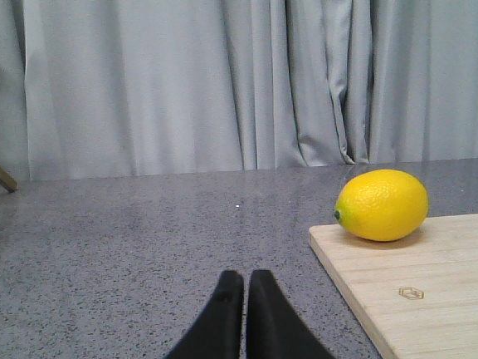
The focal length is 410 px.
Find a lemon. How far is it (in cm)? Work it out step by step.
Location: (381, 205)
Opposite edges: (335, 205), (428, 205)
Span in the image = 428 - 335 = 93 px
Real span ≈ 8.1 cm
Distance from the camera = focal length × real span / span in the image = 410 × 8.1 / 93 = 35.7 cm
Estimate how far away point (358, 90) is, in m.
0.708
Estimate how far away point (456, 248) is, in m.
0.365
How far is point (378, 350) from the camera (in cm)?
26.1
